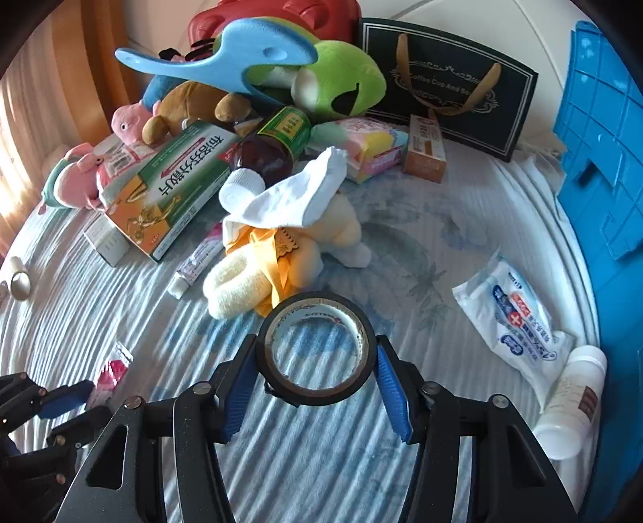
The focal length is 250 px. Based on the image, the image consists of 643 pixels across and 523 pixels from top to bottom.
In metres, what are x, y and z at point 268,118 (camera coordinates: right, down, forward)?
(-0.042, -0.139, 0.186)

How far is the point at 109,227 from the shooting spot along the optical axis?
0.169 m

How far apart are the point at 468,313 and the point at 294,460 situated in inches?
5.58

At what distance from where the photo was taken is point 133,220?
170 mm

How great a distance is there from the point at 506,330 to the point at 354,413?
119mm

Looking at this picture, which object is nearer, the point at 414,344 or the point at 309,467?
the point at 309,467

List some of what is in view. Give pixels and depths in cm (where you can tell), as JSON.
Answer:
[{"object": "blue crate", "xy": [603, 181]}, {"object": "white pouch", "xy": [519, 322], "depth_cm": 13.3}, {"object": "white bottle", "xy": [571, 406]}, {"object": "black gift bag", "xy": [450, 81], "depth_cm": 23.2}]

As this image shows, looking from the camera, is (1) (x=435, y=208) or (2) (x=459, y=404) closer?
(2) (x=459, y=404)

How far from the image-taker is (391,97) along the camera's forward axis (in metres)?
0.294

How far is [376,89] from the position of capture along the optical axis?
0.191m

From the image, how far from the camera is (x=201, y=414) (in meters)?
0.062

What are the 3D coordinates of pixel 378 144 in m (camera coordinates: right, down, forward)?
(0.058, -0.121, 0.203)

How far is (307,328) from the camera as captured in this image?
150mm

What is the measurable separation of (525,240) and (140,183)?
38.7 cm

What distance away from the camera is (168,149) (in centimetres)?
19.5

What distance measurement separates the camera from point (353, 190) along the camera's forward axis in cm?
22.4

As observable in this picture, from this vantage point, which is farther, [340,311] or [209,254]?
[209,254]

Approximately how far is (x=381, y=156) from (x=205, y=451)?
24.5 centimetres
